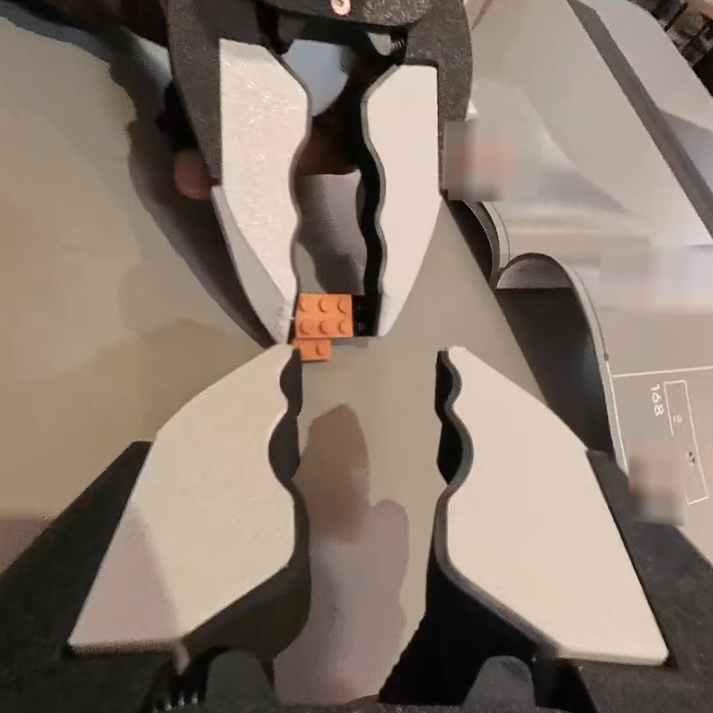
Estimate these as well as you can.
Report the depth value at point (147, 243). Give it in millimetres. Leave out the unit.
202

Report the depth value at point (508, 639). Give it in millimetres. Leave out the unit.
64

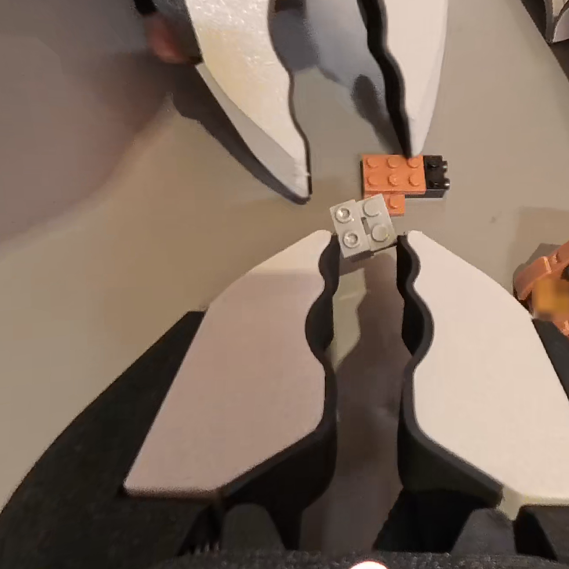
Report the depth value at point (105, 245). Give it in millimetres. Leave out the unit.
186

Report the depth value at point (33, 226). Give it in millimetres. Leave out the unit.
191

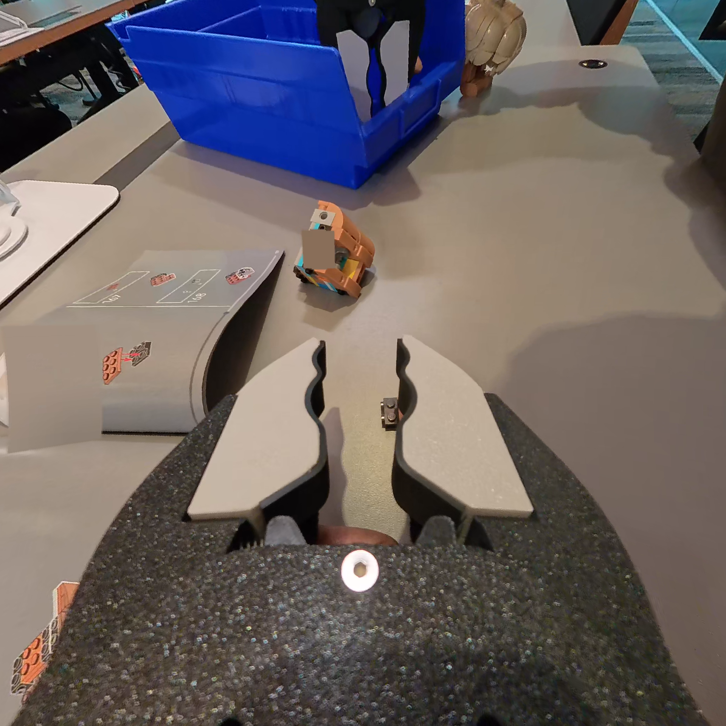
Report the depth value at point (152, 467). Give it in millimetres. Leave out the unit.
154

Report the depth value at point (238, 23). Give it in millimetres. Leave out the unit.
385

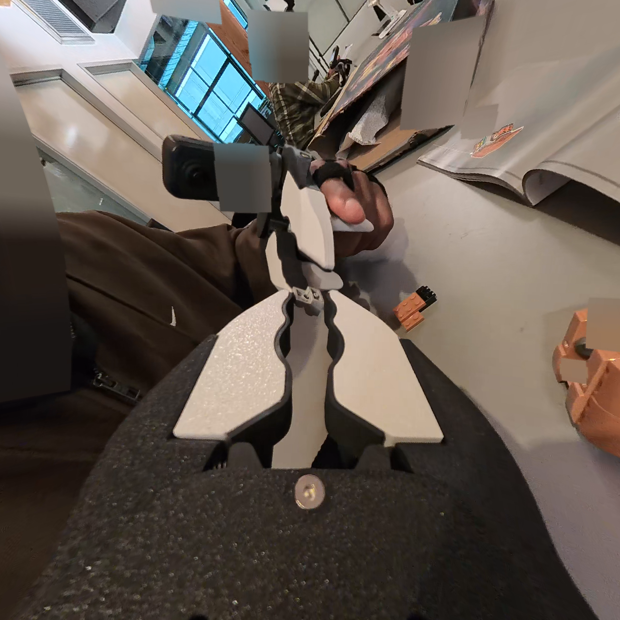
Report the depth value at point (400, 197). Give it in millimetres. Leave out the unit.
319

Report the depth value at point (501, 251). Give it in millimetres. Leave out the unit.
188

